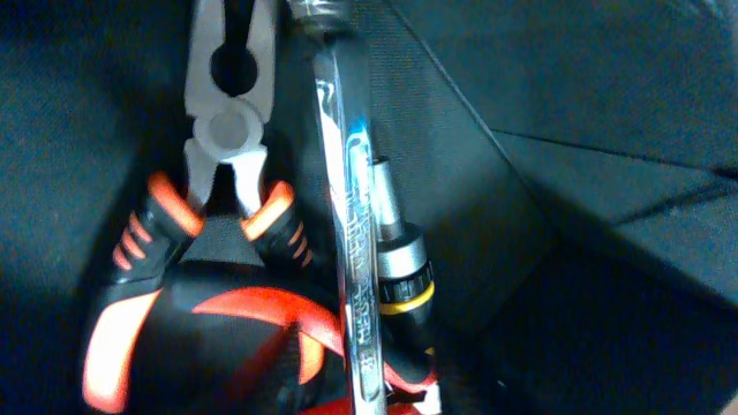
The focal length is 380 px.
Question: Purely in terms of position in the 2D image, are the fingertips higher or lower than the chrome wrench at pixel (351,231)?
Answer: lower

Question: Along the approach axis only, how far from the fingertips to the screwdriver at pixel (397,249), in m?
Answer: roughly 0.03m

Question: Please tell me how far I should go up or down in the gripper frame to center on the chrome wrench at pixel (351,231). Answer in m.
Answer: 0.03m up

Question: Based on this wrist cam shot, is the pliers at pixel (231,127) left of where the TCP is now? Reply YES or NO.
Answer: YES

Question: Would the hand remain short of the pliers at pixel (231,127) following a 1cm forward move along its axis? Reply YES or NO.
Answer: YES

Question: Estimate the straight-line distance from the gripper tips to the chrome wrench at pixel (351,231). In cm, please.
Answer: roughly 3cm

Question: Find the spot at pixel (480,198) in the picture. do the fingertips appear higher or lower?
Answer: lower

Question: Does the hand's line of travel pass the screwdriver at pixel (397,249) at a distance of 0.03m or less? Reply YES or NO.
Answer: YES

